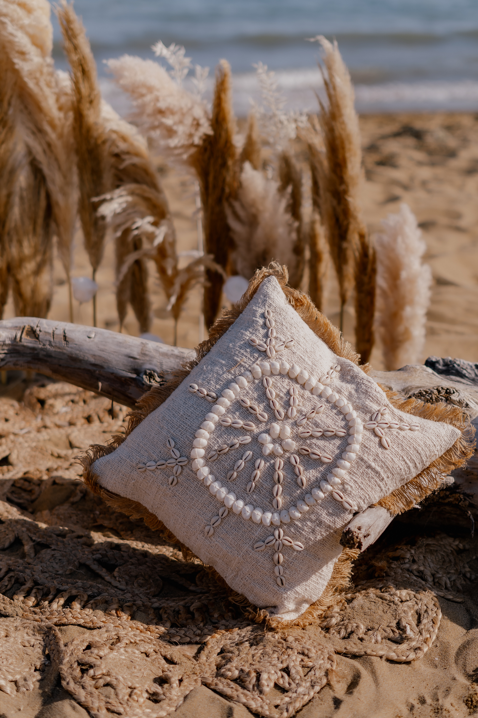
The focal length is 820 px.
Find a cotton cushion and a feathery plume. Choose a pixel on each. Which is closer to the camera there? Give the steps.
Cotton cushion: pixel (272, 454), depth ≈ 120.4 cm
Feathery plume: pixel (339, 167), depth ≈ 174.2 cm
Comparison: 120.4 < 174.2
Closer: cotton cushion
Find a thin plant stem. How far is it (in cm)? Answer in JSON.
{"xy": [94, 300], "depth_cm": 204.9}
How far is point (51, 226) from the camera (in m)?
1.994
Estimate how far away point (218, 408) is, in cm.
122.2
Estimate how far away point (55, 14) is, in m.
1.767
